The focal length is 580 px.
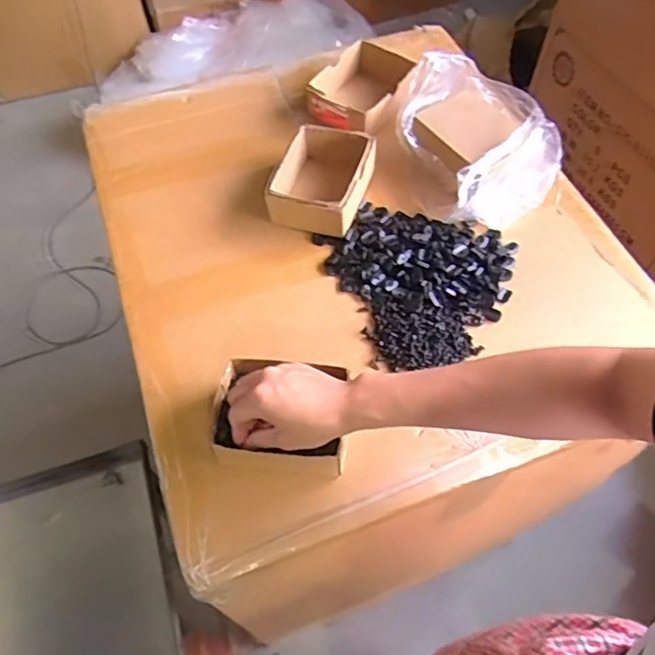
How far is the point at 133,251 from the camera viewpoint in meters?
0.715

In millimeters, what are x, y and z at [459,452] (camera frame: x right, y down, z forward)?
(133, 126, 586)

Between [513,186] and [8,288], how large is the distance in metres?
1.579

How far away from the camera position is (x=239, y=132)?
0.836 meters

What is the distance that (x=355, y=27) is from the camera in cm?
223.4

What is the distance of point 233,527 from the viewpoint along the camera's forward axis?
544mm

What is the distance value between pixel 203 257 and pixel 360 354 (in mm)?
238

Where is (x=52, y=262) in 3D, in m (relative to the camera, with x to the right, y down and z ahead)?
(-0.840, -0.198, 1.775)

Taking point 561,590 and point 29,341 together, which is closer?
point 561,590

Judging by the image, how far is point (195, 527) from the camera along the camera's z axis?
1.787 ft

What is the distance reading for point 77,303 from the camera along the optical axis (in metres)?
1.700

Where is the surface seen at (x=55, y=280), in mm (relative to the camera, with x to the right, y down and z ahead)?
(-818, -141, 1744)

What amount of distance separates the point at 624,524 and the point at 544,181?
98.0 cm

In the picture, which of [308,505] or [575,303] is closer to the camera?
[308,505]

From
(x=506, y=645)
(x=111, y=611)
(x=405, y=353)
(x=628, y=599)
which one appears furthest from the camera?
(x=111, y=611)

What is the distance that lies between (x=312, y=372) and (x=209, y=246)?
0.955ft

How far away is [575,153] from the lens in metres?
1.642

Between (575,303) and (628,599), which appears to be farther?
(628,599)

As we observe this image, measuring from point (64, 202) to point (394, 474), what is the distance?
5.588 ft

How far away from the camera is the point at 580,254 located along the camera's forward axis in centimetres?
73.3

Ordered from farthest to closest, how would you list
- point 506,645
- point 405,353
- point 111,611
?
1. point 111,611
2. point 405,353
3. point 506,645

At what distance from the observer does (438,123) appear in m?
0.747

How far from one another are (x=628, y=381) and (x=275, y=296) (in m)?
0.399
